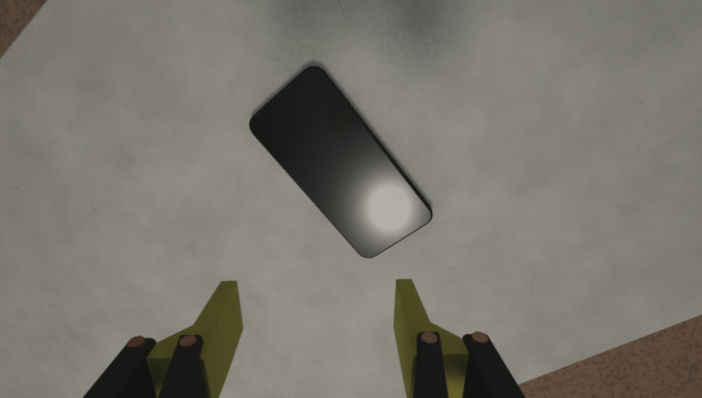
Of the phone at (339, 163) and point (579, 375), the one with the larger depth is point (579, 375).
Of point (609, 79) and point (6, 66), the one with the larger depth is point (6, 66).
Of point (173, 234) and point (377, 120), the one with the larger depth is point (173, 234).
